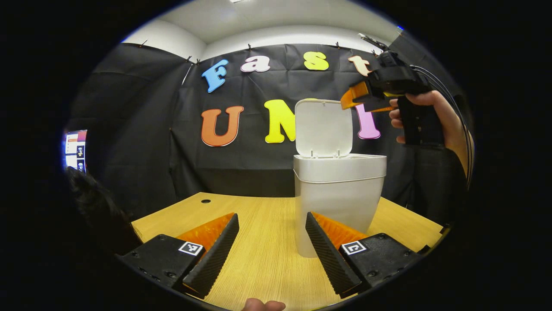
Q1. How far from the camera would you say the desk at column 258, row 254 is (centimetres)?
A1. 26.8

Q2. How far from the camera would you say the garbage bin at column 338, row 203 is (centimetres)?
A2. 21.4

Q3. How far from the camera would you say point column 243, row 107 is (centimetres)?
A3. 74.6

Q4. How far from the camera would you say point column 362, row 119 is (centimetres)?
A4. 64.2

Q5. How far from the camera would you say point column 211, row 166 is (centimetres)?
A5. 73.8

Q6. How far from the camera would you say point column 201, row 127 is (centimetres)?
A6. 75.8

